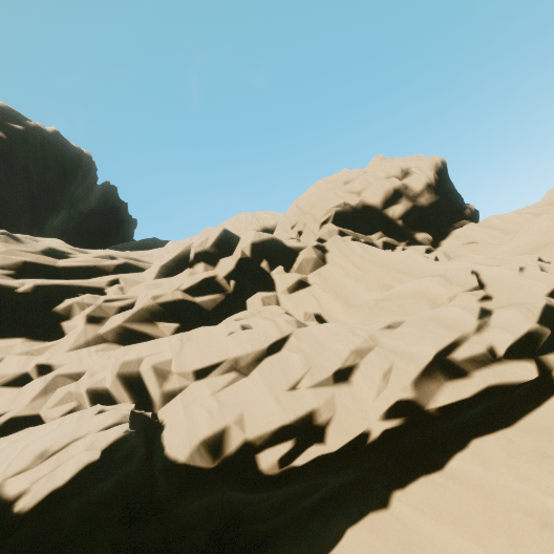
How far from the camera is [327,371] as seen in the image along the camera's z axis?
8276mm

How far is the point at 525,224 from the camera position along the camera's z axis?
736 inches

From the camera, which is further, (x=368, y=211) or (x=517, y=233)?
(x=368, y=211)

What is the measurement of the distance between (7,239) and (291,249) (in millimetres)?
14743

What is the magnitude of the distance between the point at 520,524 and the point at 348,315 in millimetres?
8627

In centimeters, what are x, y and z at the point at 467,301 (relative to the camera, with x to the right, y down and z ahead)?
(564, 74, 950)

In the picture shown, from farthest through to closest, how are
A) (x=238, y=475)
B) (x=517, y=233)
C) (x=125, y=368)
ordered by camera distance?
1. (x=517, y=233)
2. (x=125, y=368)
3. (x=238, y=475)

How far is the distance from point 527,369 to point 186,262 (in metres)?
14.6

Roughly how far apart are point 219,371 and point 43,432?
183 inches

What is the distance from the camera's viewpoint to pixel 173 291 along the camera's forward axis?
51.4 feet

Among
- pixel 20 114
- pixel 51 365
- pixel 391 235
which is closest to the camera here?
pixel 51 365

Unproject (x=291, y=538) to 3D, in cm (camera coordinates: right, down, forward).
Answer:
(46, 818, 1001)

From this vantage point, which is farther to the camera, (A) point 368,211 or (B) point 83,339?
(A) point 368,211

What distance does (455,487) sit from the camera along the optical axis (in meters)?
6.47

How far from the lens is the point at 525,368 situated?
6.98m

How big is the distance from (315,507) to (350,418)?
5108 mm

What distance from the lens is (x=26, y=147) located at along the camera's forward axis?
139 feet

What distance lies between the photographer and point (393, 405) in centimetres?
737

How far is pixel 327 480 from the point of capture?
9.23m

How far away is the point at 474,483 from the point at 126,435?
7.31 metres

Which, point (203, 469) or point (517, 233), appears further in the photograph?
point (517, 233)

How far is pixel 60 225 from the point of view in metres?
51.5

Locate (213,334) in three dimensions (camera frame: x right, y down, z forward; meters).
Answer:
(-2.25, 2.10, 12.25)
